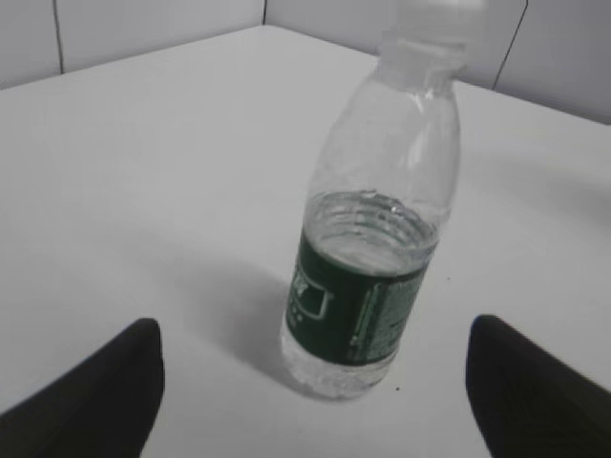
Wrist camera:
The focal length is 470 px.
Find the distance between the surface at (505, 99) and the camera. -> 61.3 cm
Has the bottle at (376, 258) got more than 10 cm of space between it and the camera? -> Yes
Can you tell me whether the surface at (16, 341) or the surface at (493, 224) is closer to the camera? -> The surface at (16, 341)
